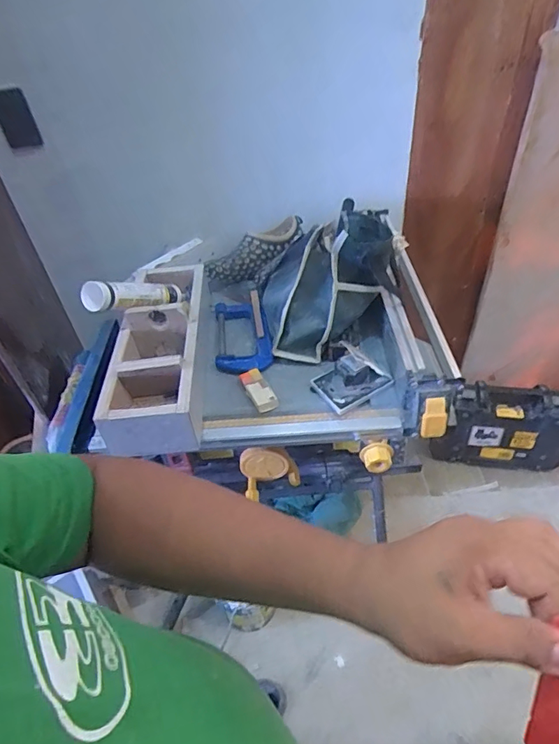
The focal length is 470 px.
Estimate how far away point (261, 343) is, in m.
0.912
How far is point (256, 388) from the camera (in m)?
0.803
